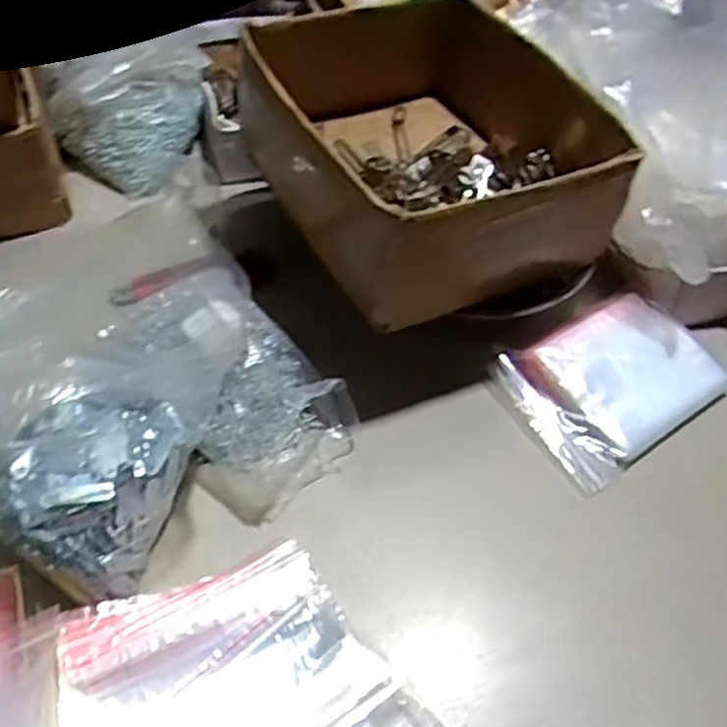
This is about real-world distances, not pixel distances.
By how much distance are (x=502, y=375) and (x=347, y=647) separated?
0.29 meters

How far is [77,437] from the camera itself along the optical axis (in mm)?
547

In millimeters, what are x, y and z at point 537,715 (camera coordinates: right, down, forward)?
(119, 241, 521)

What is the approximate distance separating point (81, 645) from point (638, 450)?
1.530 feet

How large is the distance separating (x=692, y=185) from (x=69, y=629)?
0.60m

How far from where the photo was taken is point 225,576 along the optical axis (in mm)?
541

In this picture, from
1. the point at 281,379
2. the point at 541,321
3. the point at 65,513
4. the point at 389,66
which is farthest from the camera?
the point at 389,66

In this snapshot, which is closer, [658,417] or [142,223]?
[658,417]

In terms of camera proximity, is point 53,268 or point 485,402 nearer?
point 485,402

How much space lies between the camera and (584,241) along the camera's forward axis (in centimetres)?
68.5

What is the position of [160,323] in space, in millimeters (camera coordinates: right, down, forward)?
(-170, -33, 636)

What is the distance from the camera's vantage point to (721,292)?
2.379 ft

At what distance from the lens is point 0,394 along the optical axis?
1.438 ft

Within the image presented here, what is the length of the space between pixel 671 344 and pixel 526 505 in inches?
8.08

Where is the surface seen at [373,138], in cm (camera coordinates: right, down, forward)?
(1.0, -23.3, 79.8)

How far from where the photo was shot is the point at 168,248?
2.633 feet

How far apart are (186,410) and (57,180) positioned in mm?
320

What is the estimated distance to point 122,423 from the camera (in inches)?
21.94

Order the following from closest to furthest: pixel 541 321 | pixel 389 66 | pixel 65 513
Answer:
pixel 65 513 → pixel 541 321 → pixel 389 66

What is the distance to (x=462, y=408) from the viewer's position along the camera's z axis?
70.9 cm

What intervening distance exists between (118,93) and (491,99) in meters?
0.40

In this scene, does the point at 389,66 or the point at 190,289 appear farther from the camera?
the point at 389,66

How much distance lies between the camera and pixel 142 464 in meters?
0.54
